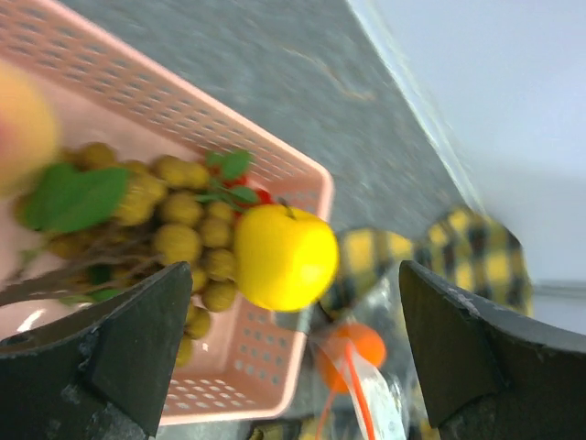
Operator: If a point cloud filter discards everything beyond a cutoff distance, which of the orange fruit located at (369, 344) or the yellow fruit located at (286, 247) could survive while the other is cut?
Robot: the yellow fruit
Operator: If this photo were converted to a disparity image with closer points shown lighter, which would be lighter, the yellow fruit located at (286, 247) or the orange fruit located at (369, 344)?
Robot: the yellow fruit
